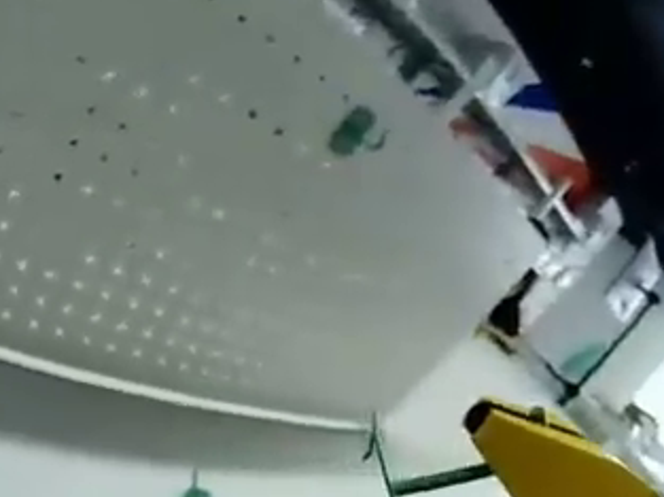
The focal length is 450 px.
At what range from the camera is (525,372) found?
1.850 meters

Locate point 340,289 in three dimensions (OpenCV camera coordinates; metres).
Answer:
(0.008, 0.041, 0.447)

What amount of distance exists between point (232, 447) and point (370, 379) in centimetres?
20.5

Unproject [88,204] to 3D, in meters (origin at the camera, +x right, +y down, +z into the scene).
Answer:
(-0.179, -0.037, 0.296)

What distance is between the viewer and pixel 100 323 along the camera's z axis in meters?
0.351

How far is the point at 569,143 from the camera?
406.1 cm

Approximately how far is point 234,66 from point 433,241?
27.3 cm

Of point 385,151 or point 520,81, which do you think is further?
point 520,81

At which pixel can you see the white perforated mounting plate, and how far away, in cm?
[92, 196], 29.4 cm

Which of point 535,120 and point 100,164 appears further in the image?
point 535,120

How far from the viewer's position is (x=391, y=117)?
36.1cm

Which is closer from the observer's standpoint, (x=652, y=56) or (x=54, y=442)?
(x=54, y=442)

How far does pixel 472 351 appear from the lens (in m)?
1.495

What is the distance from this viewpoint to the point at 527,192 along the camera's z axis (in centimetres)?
382.7

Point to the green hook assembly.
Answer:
(389, 476)

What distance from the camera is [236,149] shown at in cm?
32.5

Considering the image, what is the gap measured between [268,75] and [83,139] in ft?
0.443

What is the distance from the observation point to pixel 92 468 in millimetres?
298

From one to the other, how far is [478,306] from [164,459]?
0.425 metres
